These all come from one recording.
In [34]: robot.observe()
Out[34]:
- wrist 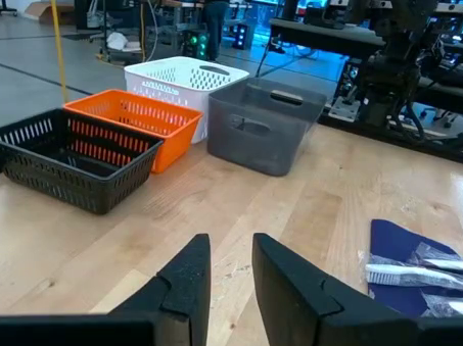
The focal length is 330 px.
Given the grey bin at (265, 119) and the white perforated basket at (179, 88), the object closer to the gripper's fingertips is the grey bin.
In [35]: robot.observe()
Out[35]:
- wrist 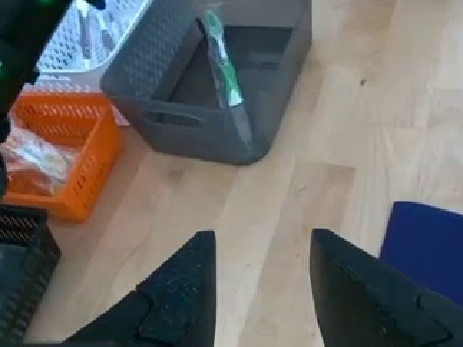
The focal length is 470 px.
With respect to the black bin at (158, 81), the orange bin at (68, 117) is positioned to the left in the frame.
